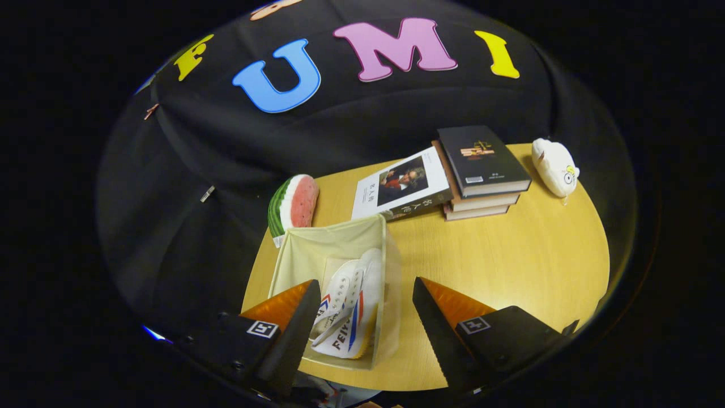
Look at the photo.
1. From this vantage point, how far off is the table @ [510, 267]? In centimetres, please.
29.8 cm
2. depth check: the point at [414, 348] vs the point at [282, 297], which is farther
the point at [414, 348]
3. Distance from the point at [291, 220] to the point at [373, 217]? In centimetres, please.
30.4 cm
